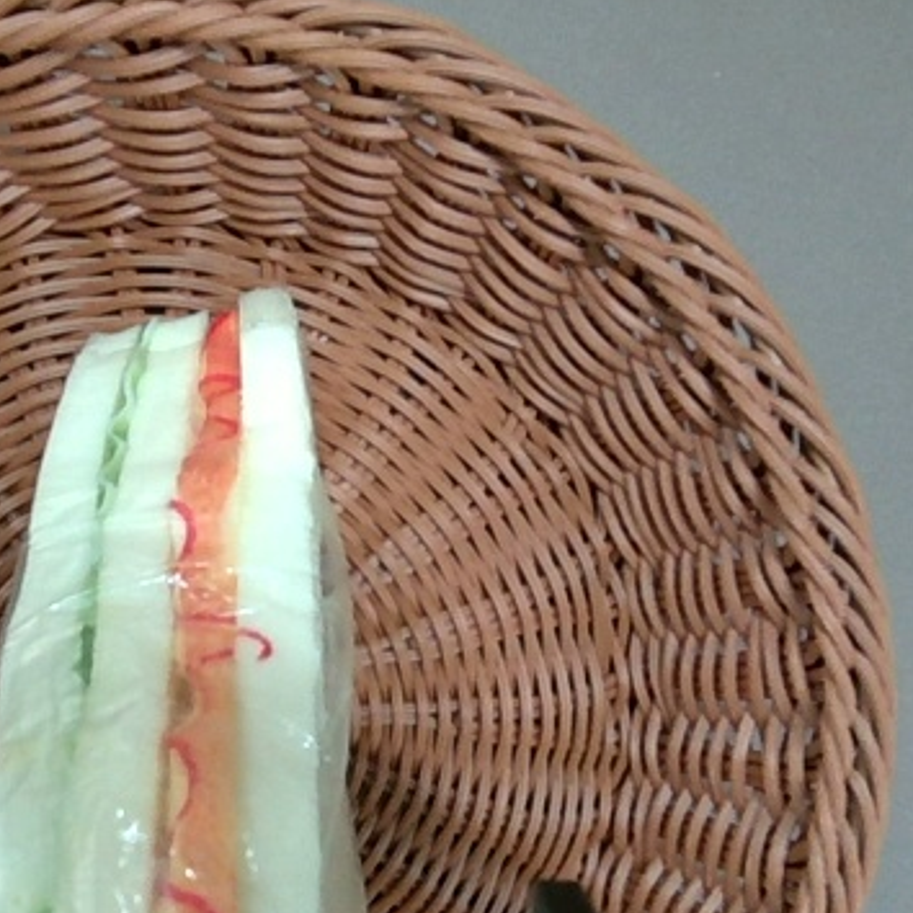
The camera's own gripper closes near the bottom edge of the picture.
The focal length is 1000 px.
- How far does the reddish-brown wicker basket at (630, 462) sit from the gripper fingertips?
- 5.0 inches
